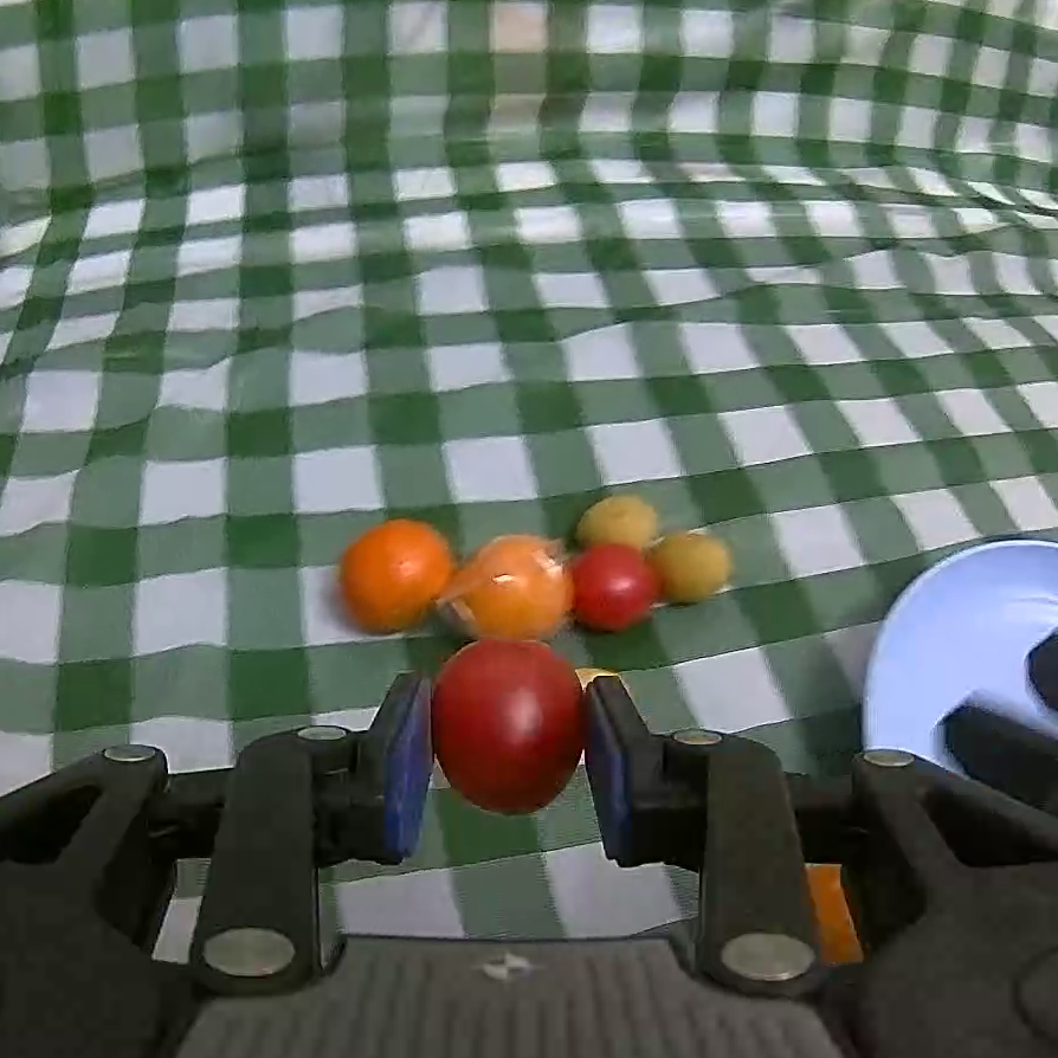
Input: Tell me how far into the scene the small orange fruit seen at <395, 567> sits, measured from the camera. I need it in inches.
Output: 11.0 inches
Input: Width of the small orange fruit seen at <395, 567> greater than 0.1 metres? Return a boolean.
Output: false
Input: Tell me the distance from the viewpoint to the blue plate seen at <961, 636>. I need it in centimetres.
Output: 29.8 centimetres
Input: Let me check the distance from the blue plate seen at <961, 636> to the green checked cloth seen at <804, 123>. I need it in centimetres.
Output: 40.8 centimetres
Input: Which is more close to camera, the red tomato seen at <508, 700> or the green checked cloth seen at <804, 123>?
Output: the red tomato
